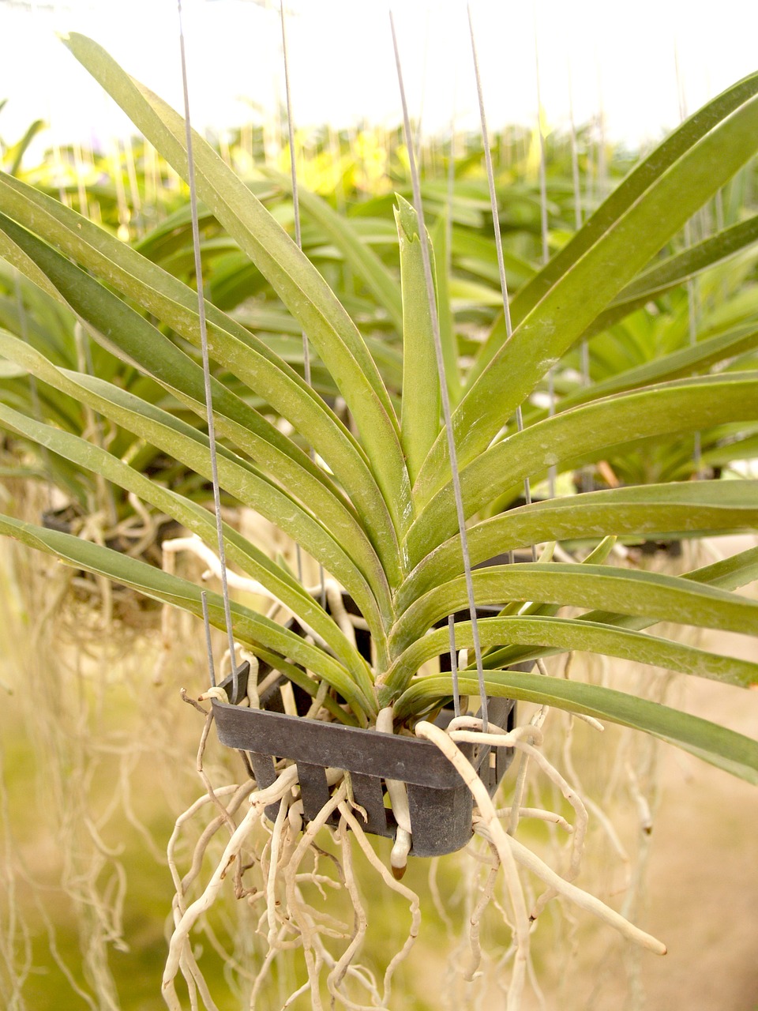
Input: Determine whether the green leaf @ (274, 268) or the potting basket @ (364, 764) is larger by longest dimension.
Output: the green leaf
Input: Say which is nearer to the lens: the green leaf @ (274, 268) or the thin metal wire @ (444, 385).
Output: the thin metal wire
